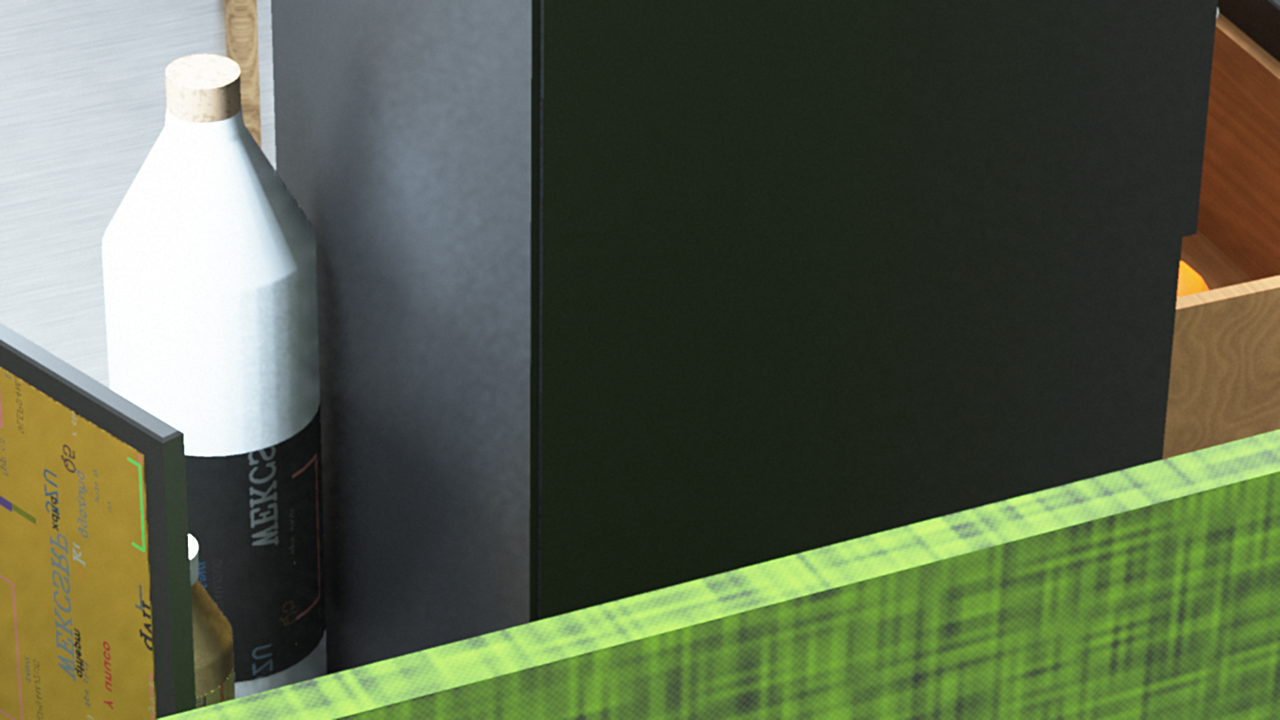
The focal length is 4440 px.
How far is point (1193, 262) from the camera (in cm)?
200.7
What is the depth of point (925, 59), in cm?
164.1
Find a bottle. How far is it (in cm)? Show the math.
Pixel: (229, 365)
Edge pixels: (203, 55), (221, 611)
Apparent span = √((221 - 203)² + (611 - 55)²) = 556 px
Physical span ≈ 24.2 cm
Depth = focal length · physical span / apparent span = 4440 · 24.2 / 556 = 193.3 cm
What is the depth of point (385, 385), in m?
1.810
